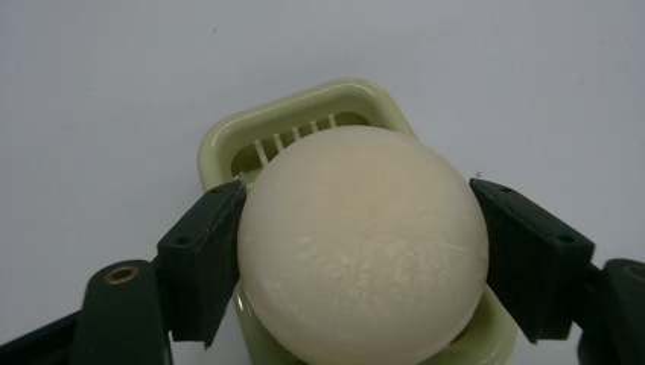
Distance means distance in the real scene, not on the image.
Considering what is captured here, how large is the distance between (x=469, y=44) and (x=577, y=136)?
0.075 m

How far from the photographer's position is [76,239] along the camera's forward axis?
15.0 cm

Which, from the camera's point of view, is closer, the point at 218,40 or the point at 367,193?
the point at 367,193

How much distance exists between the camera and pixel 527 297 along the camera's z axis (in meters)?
0.073

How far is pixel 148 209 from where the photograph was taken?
155 millimetres

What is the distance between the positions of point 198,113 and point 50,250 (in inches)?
3.67

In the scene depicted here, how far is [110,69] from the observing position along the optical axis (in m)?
0.190

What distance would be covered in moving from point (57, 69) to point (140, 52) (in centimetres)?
4.9

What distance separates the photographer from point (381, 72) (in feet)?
0.602

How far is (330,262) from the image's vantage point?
2.83 inches

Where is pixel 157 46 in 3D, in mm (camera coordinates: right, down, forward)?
(-98, -81, 197)

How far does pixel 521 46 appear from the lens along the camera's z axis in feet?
0.617

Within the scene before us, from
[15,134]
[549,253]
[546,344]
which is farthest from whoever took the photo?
[15,134]

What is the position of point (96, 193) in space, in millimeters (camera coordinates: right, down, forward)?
(-109, 6, 159)

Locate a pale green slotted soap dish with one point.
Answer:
(305, 133)

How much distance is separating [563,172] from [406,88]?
3.39 inches

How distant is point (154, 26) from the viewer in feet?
0.667

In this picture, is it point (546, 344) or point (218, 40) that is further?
point (218, 40)
